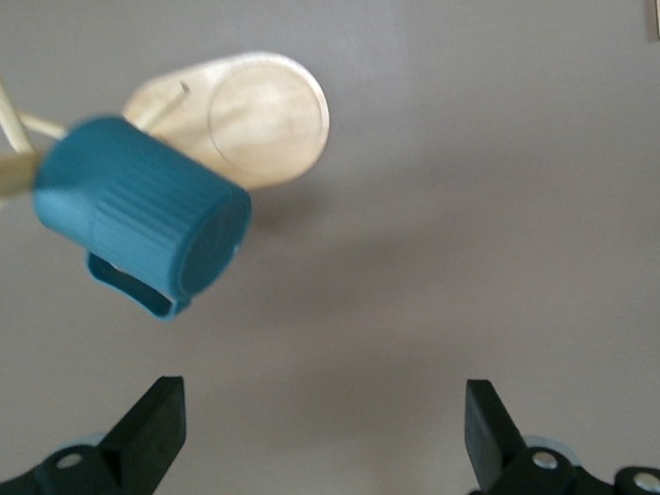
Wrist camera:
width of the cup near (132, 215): 11.7 centimetres.
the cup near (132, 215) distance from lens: 25.0 centimetres.
